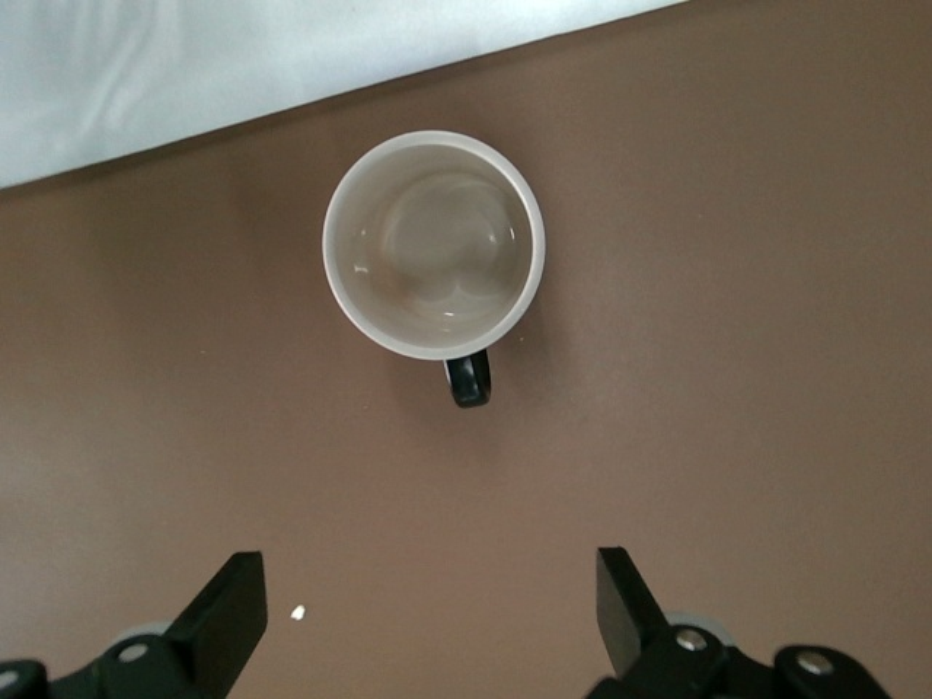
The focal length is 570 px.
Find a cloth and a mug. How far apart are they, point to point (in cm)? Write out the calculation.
Cloth: pixel (219, 73), depth ≈ 31.8 cm
Mug: pixel (434, 243), depth ≈ 32.4 cm
Gap across the image ≈ 15.6 cm
Depth gap = 32.4 − 31.8 = 0.6 cm
Distance = √(gap across the image² + depth gap²) = √(15.6² + 0.6²) = 15.6 cm
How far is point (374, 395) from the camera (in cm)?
34.0
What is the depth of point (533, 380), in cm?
33.1
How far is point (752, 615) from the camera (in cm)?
34.1
